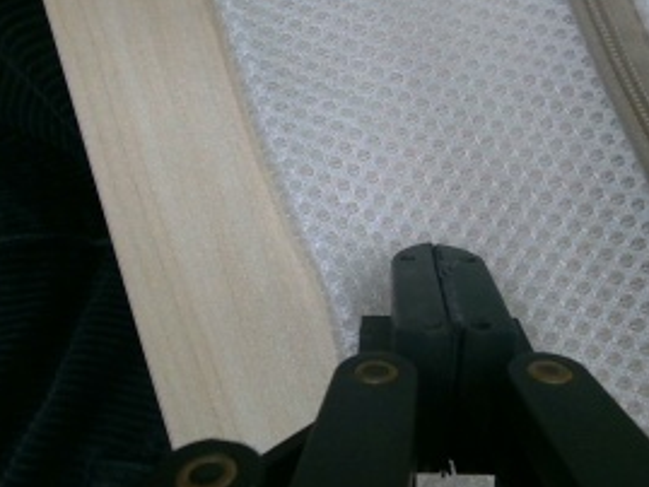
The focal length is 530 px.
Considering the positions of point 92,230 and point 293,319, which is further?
point 92,230

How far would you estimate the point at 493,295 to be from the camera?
0.260ft

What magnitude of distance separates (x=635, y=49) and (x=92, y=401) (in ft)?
0.541

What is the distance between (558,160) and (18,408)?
6.20 inches

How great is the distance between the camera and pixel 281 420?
0.115 metres

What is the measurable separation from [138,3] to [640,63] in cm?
11.4

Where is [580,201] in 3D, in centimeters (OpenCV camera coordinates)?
(5.5, -0.9, 10.7)

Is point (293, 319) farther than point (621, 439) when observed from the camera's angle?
Yes

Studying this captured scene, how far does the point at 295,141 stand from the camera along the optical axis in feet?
0.392

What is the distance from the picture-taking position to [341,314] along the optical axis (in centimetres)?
11.4

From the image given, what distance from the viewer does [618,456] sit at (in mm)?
50

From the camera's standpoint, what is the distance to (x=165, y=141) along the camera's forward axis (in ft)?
0.411

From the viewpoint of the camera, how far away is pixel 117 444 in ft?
0.494

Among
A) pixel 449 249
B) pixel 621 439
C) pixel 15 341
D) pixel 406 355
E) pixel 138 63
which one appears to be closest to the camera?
pixel 621 439

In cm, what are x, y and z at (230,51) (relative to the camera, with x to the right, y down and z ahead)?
(-2.1, -4.4, 12.4)

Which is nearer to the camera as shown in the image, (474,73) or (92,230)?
(474,73)

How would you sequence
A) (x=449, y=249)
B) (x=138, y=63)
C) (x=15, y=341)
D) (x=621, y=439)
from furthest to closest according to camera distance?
(x=15, y=341) > (x=138, y=63) > (x=449, y=249) > (x=621, y=439)

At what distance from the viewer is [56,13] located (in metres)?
0.133

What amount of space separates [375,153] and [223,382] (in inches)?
2.39

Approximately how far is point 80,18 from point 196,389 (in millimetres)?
91

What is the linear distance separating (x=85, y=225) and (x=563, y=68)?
14.0 centimetres

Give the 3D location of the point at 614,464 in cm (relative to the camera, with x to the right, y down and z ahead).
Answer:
(2.9, 2.2, 4.9)

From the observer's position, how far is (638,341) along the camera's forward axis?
4.02 inches
